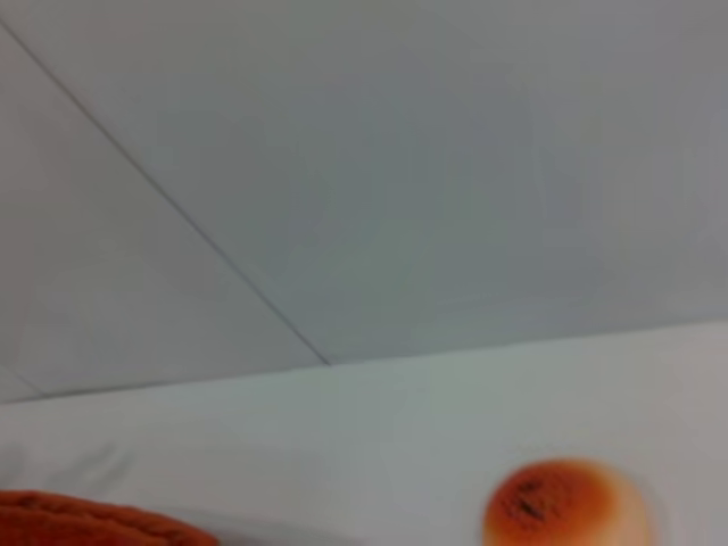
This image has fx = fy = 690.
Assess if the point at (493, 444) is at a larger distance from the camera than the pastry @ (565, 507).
yes
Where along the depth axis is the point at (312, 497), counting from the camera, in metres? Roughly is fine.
0.40 metres
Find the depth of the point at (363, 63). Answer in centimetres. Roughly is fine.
29 centimetres
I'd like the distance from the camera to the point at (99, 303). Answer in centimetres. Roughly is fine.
49 centimetres
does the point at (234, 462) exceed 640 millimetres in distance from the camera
no
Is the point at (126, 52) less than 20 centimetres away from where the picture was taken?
no
